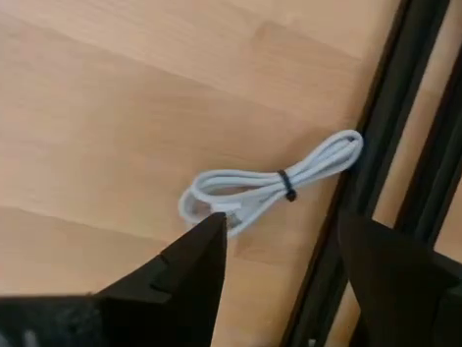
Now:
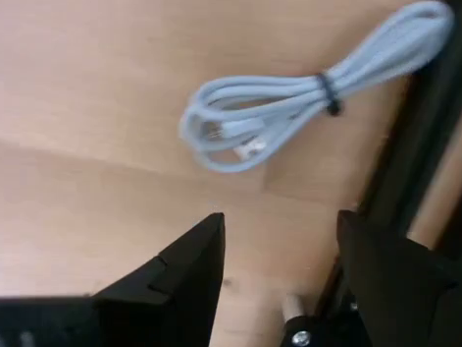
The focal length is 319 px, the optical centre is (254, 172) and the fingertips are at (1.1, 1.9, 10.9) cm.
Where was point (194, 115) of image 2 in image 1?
[190, 197]
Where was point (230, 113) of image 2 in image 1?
[216, 197]
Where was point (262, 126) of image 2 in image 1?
[239, 207]
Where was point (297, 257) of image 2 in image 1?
[259, 312]
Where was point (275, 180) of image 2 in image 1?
[245, 247]
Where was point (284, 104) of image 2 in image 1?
[257, 192]
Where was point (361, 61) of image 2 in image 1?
[310, 164]
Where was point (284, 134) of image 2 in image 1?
[256, 213]
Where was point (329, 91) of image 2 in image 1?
[288, 184]
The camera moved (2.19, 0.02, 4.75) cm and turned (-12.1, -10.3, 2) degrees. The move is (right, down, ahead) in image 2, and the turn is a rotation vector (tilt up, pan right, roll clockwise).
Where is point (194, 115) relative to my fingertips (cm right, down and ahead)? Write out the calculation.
Match in image 1: (190, 197)
Lens distortion: small
Corrected for the turn = (190, 197) rotated by (12.1, 10.3, -2) degrees = (248, 131)
Shift in x = 248 - 194 = 54 px
Pixels from centre = 248 - 254 = -6 px
Depth = (focal length * move right - pixels from centre * move ahead) / shift = (319 * 2.19 - (-6) * 4.75) / 54 = (698.61 - (-28.5)) / 54 = 727.11 / 54 = 13.5 cm
Right of the camera = (x - centre x) * depth / focal length = (194 - 254) * 13.5 / 319 = -2.5 cm
Down from the camera = (y - centre y) * depth / focal length = (115 - 172) * 13.5 / 319 = -2.4 cm
Offset = (right, down, depth) - fingertips = (-2.5, -2.4, 13.5) - (1.1, 1.9, 10.9) = (-3.6, -4.3, 2.6) cm
If I closed now, would that point be between the fingertips? no
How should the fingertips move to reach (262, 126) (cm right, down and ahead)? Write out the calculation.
Match in image 1: (239, 207)
Lens distortion: small
Corrected for the turn = (239, 207) rotated by (12.1, 10.3, -2) degrees = (297, 139)
Shift in x = 297 - 262 = 35 px
Pixels from centre = 297 - 254 = 43 px
Depth = (focal length * move right - pixels from centre * move ahead) / shift = (319 * 2.19 - 43 * 4.75) / 35 = (698.61 - 204.25) / 35 = 494.36 / 35 = 14.1 cm
Right of the camera = (x - centre x) * depth / focal length = (262 - 254) * 14.1 / 319 = 0.4 cm
Down from the camera = (y - centre y) * depth / focal length = (126 - 172) * 14.1 / 319 = -2.0 cm
Offset = (right, down, depth) - fingertips = (0.4, -2.0, 14.1) - (1.1, 1.9, 10.9) = (-0.7, -3.9, 3.2) cm
If I closed now, would that point be between the fingertips? no
